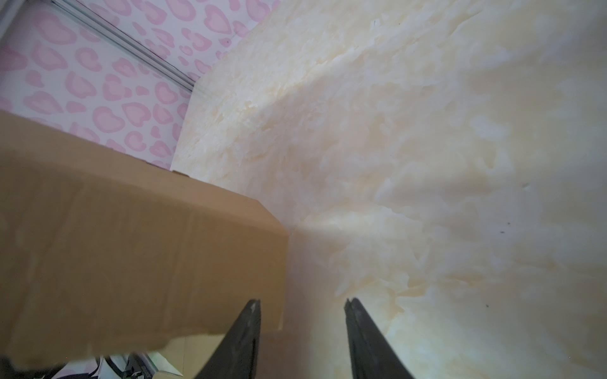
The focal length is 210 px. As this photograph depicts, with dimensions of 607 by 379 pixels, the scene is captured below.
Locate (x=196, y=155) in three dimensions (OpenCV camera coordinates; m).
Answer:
(-0.268, -0.083, 0.540)

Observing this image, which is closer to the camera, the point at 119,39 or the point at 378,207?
the point at 378,207

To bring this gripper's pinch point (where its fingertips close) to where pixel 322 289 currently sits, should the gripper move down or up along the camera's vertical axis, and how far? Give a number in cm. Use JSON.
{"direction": "down", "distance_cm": 4.3}

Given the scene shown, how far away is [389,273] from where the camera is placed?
18.0cm

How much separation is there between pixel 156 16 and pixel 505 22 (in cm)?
75.3

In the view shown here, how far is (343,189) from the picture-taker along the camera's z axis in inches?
9.09

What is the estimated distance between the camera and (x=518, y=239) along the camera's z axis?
136 millimetres

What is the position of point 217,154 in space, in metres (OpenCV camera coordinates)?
(-0.185, -0.073, 0.464)

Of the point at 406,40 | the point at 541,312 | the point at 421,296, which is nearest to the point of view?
the point at 541,312

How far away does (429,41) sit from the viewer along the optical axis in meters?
0.213

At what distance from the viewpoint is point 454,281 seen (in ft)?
0.495

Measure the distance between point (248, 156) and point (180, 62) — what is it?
56.8 centimetres

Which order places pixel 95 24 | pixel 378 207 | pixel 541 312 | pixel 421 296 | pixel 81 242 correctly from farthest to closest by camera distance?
pixel 95 24
pixel 378 207
pixel 421 296
pixel 541 312
pixel 81 242

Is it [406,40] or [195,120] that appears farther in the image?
[195,120]

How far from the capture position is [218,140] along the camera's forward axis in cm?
48.0

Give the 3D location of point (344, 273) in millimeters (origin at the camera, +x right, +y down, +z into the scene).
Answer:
(41, 75, 205)

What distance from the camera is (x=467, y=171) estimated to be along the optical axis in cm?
16.4

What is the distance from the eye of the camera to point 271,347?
9.32 inches

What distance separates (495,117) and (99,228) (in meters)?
0.251

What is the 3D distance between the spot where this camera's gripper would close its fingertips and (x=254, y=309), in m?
0.021

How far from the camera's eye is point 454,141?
0.175 metres

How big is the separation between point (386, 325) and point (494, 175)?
13.3cm

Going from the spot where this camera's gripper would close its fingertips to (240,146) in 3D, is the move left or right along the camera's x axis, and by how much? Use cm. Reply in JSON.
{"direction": "left", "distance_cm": 11.7}

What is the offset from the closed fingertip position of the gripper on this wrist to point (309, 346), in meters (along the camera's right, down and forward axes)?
(0.009, 0.093, 0.113)

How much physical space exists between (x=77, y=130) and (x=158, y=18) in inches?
14.20

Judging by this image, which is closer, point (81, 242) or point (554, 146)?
point (81, 242)

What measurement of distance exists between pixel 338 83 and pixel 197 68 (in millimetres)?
654
